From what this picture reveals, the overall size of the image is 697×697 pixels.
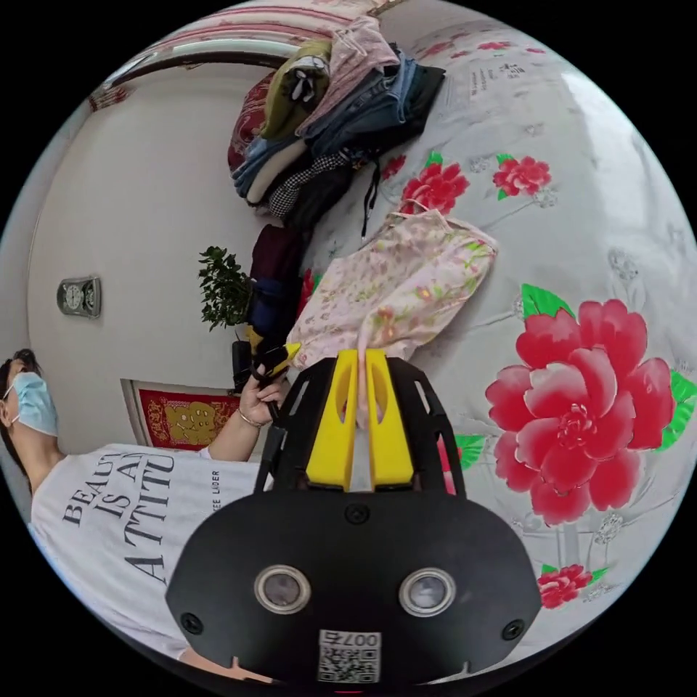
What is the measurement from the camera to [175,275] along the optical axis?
1.21 m

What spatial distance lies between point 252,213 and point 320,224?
3.291 feet

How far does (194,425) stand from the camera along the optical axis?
2078 millimetres

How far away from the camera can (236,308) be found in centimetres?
121.0

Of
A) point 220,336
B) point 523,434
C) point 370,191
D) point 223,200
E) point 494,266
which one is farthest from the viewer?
point 220,336

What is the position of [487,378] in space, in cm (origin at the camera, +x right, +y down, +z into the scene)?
(19.7, 3.3, 25.1)

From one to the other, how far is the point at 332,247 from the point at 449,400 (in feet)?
2.25

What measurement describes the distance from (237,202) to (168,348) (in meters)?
1.39

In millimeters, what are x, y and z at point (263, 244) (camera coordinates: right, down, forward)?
(-484, -629, 998)

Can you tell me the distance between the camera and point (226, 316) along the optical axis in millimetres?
1204

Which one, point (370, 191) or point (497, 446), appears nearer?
point (497, 446)

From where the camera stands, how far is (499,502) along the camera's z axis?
192 mm

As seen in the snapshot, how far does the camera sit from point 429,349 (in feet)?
1.12

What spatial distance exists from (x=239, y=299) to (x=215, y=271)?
0.808ft

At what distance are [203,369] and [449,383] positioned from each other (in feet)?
6.86

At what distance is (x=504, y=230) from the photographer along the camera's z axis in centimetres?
22.5

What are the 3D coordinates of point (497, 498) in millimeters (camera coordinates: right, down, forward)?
(206, 198, 195)

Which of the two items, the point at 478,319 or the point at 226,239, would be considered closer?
the point at 478,319

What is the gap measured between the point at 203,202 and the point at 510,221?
1940 millimetres

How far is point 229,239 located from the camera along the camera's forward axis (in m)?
1.35

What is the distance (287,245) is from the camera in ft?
2.98

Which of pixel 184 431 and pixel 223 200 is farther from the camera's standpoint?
pixel 184 431

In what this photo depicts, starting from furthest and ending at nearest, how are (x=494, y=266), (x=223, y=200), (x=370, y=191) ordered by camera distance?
(x=223, y=200)
(x=370, y=191)
(x=494, y=266)
